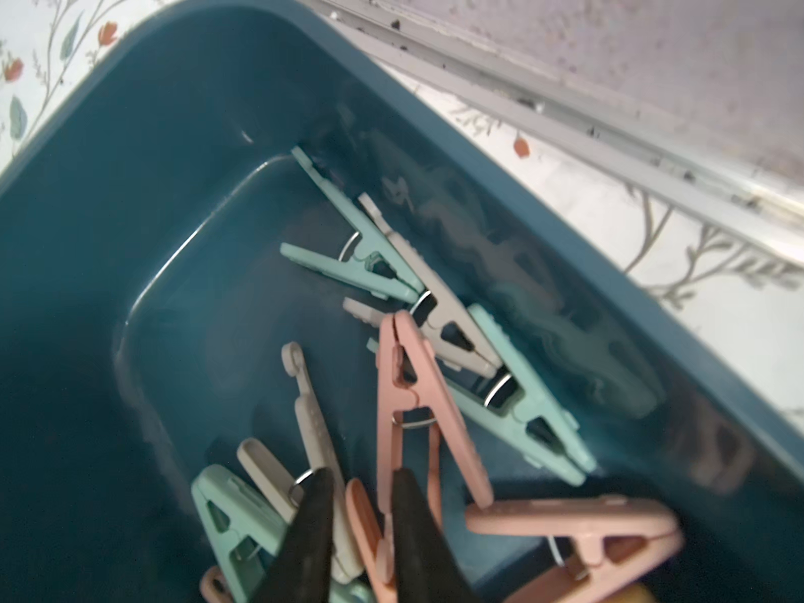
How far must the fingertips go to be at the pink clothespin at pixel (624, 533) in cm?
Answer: About 7.7 centimetres straight-line.
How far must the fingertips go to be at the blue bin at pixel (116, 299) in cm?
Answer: About 13.5 centimetres straight-line.
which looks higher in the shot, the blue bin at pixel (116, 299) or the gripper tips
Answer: In the shot, the blue bin at pixel (116, 299) appears higher than the gripper tips.
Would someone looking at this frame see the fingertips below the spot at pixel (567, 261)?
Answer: Yes.
